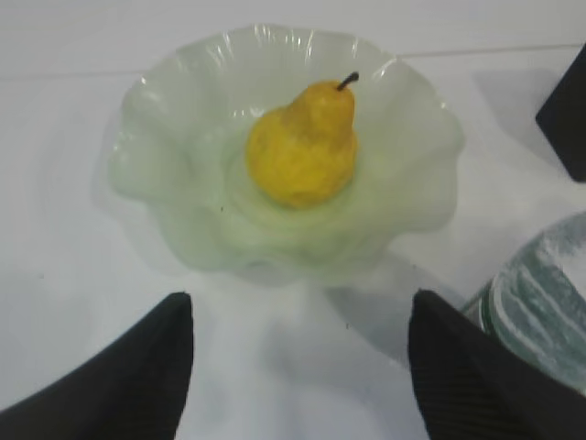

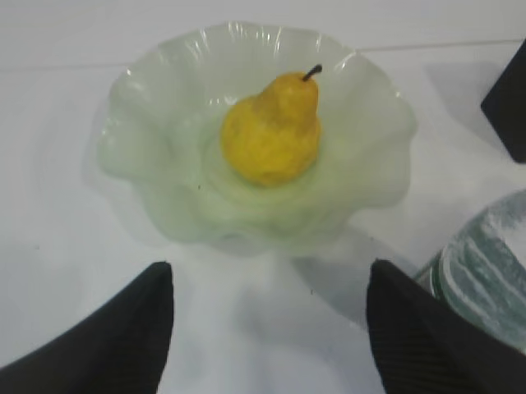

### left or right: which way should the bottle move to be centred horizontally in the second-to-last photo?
left

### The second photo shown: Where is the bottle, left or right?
right

